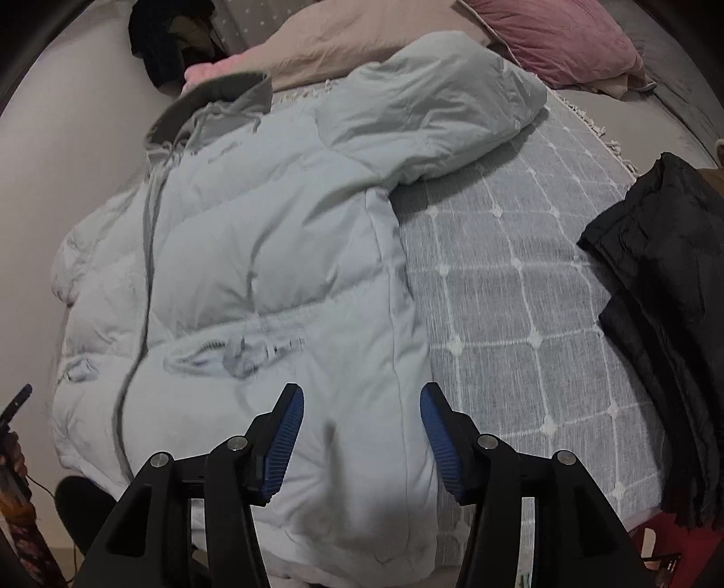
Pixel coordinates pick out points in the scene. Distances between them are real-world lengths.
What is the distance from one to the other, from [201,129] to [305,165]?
256mm

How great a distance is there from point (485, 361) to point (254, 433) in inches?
6.33

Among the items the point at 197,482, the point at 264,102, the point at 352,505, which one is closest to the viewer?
the point at 197,482

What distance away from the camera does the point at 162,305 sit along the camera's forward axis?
0.714 ft

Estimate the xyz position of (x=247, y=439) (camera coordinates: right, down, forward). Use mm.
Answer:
(-36, 39, 77)

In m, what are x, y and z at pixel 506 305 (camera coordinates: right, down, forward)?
(0.113, -0.008, 0.197)

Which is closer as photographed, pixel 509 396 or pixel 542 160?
pixel 509 396

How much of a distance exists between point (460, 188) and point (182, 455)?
352 mm

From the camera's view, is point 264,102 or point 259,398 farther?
point 264,102

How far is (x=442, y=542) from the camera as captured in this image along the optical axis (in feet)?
0.42

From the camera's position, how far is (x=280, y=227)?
212mm

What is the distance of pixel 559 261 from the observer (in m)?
0.20

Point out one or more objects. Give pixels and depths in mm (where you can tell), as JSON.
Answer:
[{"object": "grey checked blanket", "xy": [520, 294], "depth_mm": 198}, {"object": "folded black garment", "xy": [665, 281]}]

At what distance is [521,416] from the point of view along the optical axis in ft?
0.53

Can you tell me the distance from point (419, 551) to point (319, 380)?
0.408 ft

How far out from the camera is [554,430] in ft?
0.50

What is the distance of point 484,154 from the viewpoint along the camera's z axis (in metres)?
0.25

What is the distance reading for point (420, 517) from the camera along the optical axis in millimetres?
121
